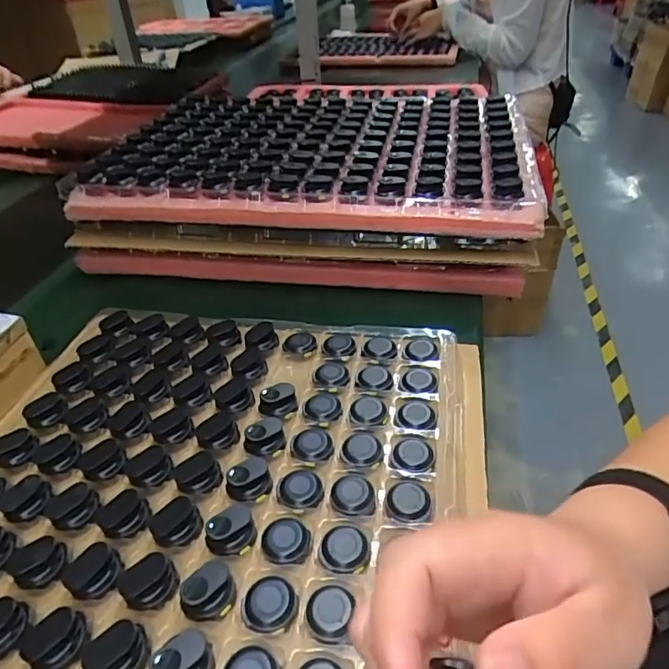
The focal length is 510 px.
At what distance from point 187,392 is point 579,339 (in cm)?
146.5

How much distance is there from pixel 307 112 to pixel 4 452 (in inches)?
22.23

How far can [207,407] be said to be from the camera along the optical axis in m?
0.407

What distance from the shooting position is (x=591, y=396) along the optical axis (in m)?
1.407

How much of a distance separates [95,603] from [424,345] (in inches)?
11.88

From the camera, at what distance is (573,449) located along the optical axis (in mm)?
1253

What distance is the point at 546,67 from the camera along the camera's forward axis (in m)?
1.333

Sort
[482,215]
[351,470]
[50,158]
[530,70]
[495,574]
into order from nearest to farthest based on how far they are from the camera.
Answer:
[495,574]
[351,470]
[482,215]
[50,158]
[530,70]

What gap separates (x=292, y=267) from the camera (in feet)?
1.784

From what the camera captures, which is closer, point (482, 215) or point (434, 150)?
point (482, 215)

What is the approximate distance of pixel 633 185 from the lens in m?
2.486

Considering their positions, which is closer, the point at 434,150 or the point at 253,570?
the point at 253,570

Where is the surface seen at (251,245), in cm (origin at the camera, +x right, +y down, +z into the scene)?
(-8.7, -9.3, 52.8)

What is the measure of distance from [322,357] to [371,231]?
13.9cm

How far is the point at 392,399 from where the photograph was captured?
402mm

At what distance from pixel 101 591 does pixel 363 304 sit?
36.2 cm

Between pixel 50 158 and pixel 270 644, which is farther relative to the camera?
pixel 50 158

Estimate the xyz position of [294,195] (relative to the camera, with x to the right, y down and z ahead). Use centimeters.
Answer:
(-4.1, -14.1, 51.4)

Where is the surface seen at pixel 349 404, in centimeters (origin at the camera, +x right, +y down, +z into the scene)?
(1.2, 5.5, 40.1)

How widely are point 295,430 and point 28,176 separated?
2.514 feet

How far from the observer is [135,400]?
1.335ft

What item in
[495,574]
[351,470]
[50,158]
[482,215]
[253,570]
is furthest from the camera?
[50,158]

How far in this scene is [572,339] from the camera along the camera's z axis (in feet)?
5.189
